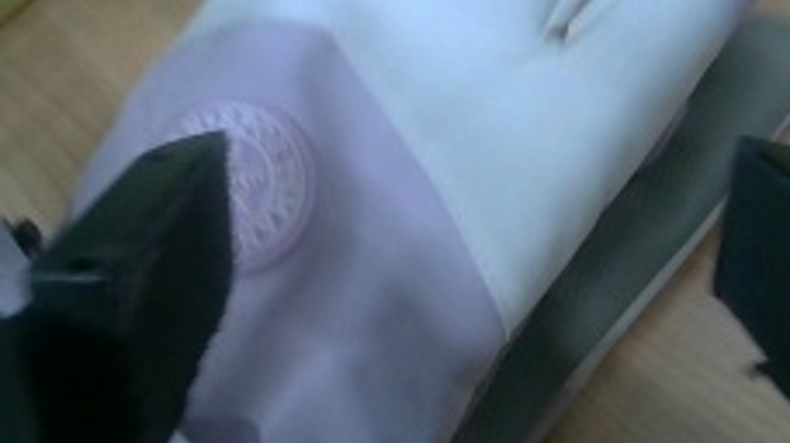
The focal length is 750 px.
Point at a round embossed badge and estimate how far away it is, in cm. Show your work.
Location: (271, 167)
Edge pixels: (218, 103), (294, 243)
Size in pixels = √((294 − 218)² + (243 − 103)²) = 159 px
Actual size ≈ 2.7 cm
Depth = focal length × actual size / size in pixels = 750 × 2.7 / 159 = 12.7 cm
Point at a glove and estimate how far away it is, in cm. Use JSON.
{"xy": [445, 50], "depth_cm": 13.0}
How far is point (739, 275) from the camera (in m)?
0.093
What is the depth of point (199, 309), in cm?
8.4
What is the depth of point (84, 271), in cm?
6.7
